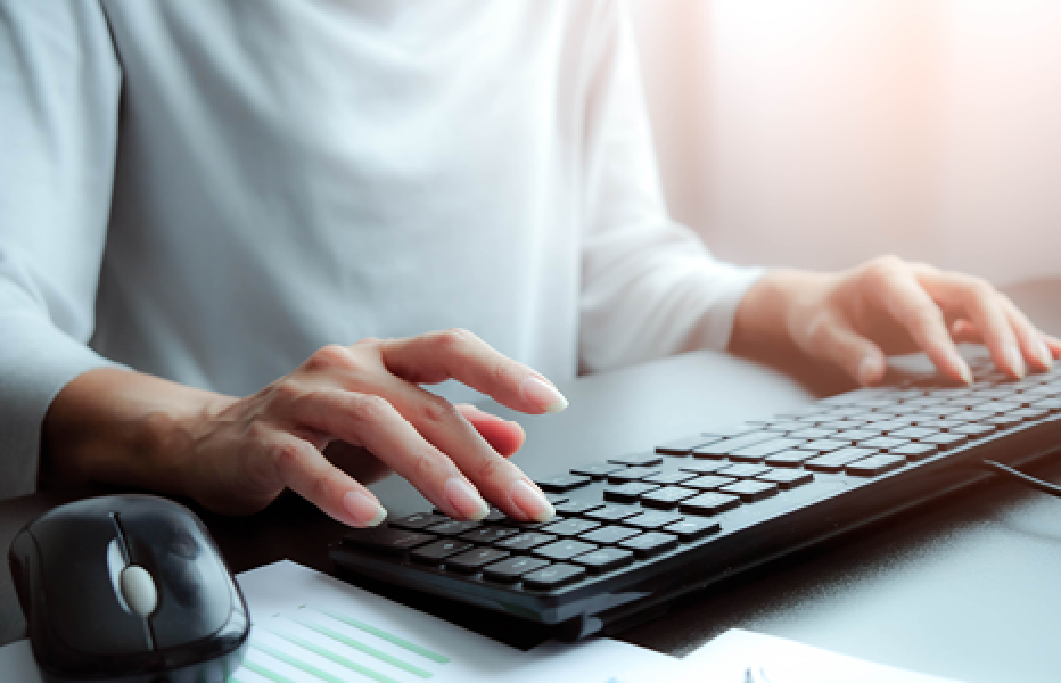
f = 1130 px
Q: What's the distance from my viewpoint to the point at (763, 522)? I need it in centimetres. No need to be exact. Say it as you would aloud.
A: Thirty-eight centimetres
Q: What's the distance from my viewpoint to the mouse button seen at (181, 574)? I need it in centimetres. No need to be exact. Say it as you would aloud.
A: Thirty-four centimetres
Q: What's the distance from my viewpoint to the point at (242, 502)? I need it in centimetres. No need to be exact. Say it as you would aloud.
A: Forty-eight centimetres
